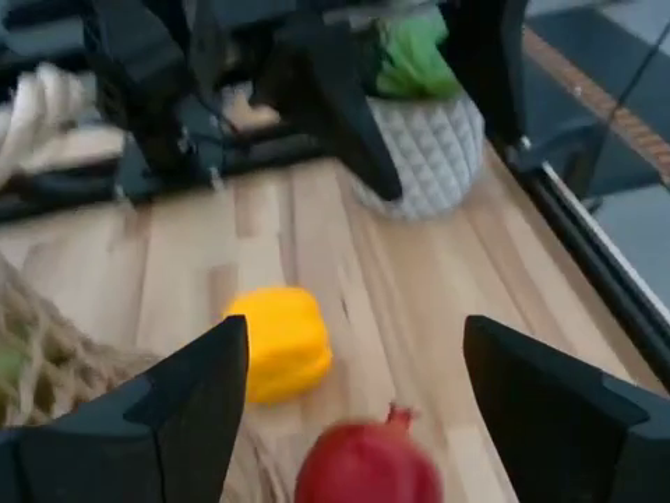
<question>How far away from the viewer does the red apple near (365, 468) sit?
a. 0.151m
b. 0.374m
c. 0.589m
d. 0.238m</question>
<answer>d</answer>
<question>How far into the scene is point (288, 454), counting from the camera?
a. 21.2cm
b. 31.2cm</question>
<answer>b</answer>
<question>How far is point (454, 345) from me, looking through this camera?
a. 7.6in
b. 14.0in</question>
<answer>b</answer>
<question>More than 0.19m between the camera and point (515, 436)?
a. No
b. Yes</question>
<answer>a</answer>
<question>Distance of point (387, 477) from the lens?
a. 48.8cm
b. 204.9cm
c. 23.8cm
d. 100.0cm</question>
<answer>c</answer>
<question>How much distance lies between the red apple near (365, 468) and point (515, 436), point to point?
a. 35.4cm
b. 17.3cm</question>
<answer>b</answer>
